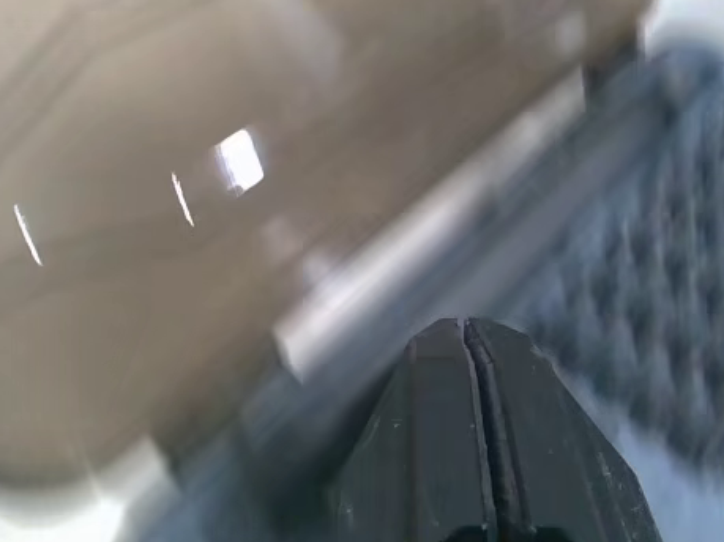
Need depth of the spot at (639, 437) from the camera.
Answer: 11.6 cm
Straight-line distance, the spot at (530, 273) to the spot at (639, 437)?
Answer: 4.4 cm
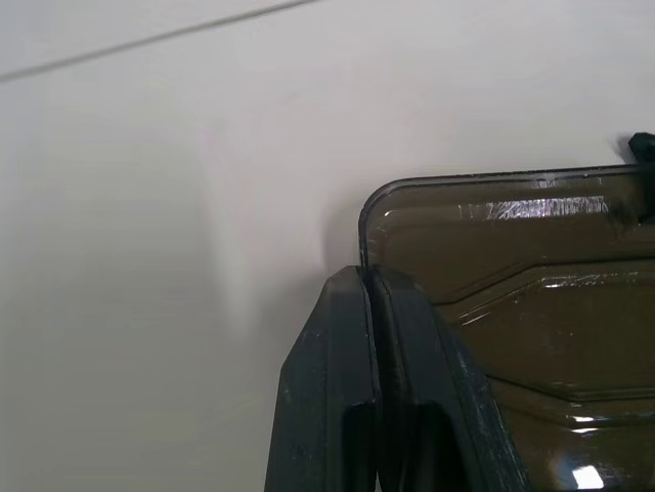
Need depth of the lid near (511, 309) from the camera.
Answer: 10.4 cm
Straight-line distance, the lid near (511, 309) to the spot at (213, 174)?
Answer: 9.0 cm
